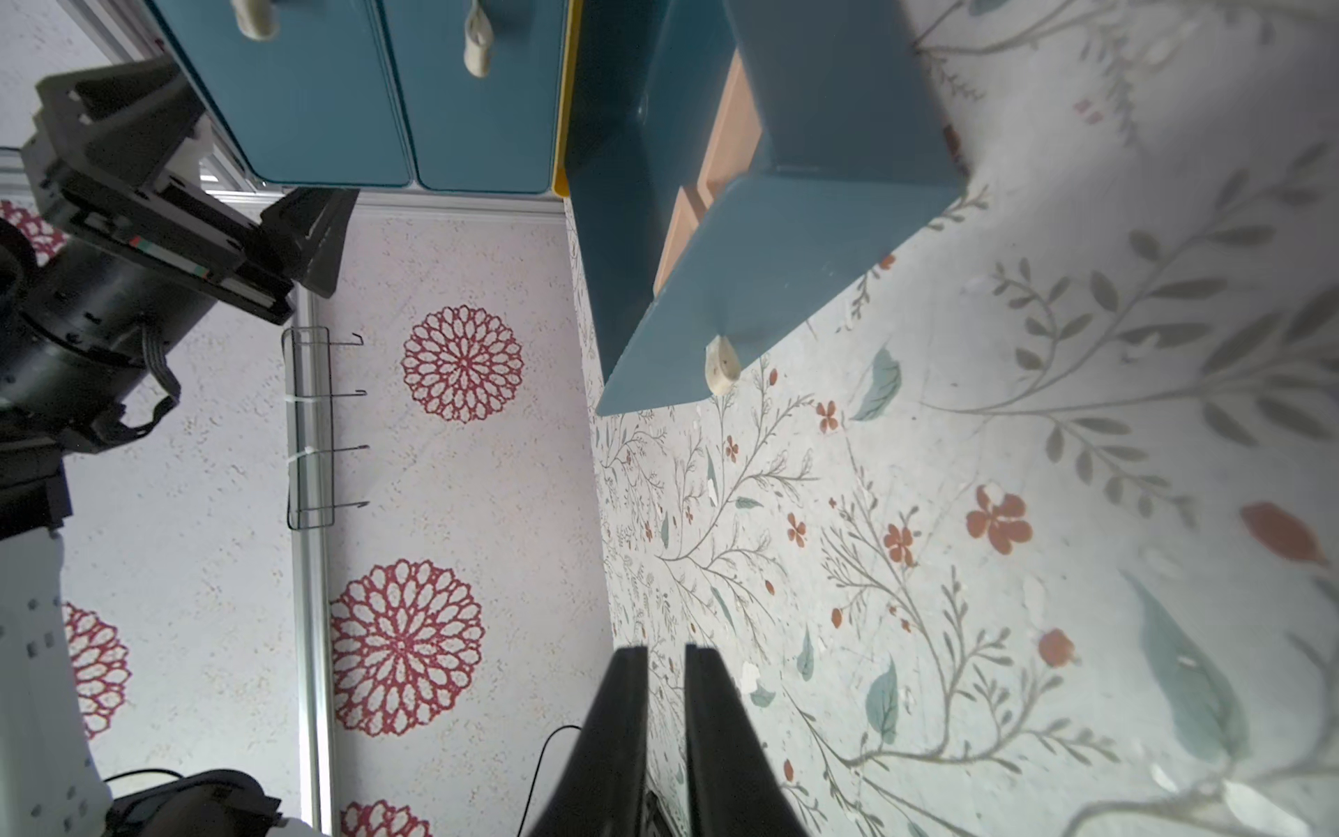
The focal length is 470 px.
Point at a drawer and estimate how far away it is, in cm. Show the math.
Location: (481, 123)
Opposite edges: (403, 96), (558, 96)
Size in pixels = 558 - 403 = 155 px
Physical size ≈ 7.1 cm
Distance from the camera = focal length * physical size / size in pixels = 470 * 7.1 / 155 = 21.5 cm
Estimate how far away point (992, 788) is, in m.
0.132
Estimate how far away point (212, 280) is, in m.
0.245
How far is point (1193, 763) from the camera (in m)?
0.092
